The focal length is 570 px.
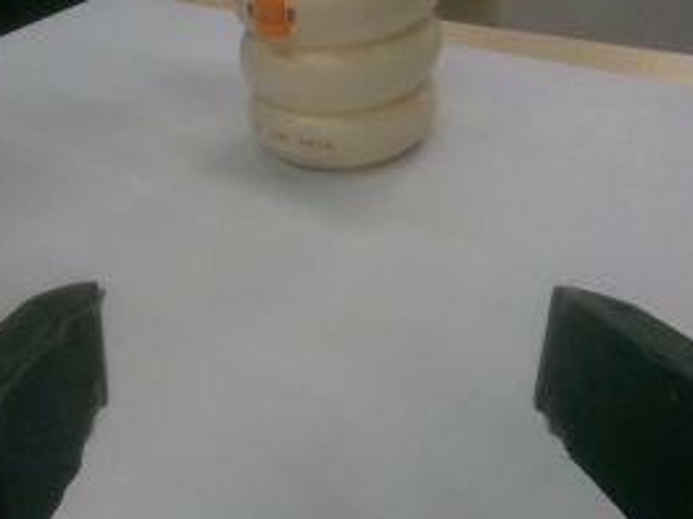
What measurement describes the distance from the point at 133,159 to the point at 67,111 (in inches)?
3.77

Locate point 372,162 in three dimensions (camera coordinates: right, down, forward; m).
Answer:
(0.012, -0.051, 0.303)

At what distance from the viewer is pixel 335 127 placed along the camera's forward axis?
0.289 meters

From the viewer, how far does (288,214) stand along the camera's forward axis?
282 millimetres

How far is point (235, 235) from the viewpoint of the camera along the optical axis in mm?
270

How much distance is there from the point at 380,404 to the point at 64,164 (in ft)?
0.812

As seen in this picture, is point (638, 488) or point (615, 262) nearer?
point (638, 488)

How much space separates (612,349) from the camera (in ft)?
0.291

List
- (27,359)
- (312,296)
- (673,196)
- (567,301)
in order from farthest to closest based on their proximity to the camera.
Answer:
(673,196)
(312,296)
(567,301)
(27,359)

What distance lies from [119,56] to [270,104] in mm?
232

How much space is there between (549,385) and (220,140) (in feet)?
0.917

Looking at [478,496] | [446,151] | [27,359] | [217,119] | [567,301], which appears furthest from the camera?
[217,119]

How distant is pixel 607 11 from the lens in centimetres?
190.4

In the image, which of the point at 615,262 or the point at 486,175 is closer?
the point at 615,262

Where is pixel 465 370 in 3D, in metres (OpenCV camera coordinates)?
(0.041, 0.039, 0.209)

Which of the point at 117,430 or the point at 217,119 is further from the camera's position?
the point at 217,119

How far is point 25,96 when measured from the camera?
0.404m

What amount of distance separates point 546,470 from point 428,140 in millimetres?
198

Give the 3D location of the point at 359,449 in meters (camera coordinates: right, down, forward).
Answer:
(0.004, 0.061, 0.185)

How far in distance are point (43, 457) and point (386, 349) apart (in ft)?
0.519

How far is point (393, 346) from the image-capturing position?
21.8 centimetres

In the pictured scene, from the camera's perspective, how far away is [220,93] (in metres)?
0.390

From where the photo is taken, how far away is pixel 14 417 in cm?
6.2
